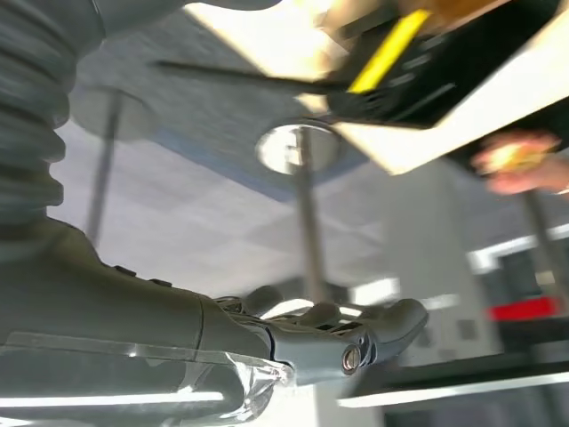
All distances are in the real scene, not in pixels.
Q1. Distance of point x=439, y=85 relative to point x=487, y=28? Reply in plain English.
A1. The estimated distance from point x=439, y=85 to point x=487, y=28 is 0.062 m.

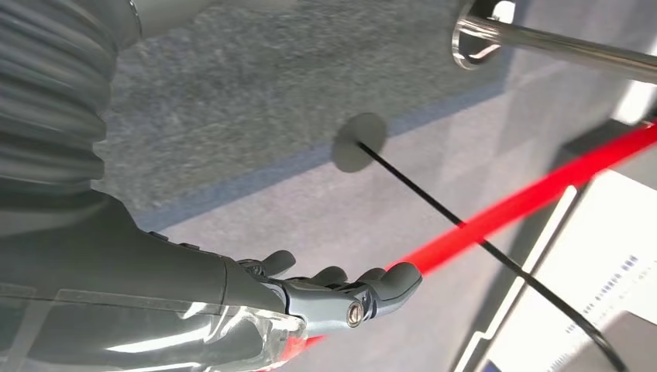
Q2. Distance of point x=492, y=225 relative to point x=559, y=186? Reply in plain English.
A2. The estimated distance from point x=492, y=225 to point x=559, y=186 is 0.180 m.

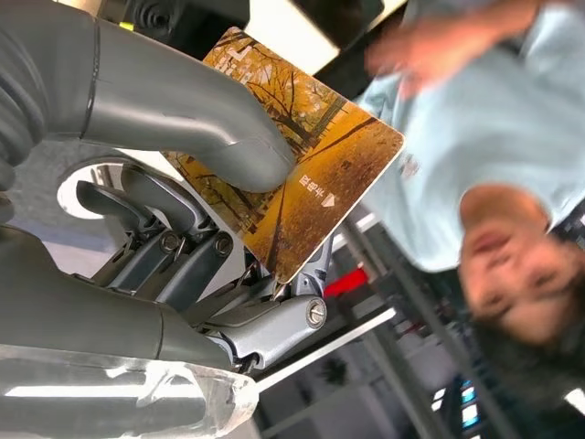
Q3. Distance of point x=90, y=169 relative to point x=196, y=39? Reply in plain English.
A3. The estimated distance from point x=90, y=169 to point x=196, y=39 is 1.261 m.

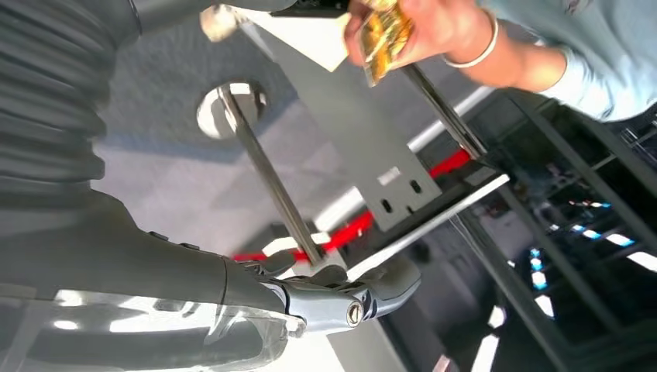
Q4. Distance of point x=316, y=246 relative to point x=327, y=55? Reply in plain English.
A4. The estimated distance from point x=316, y=246 to point x=327, y=55 is 0.788 m.

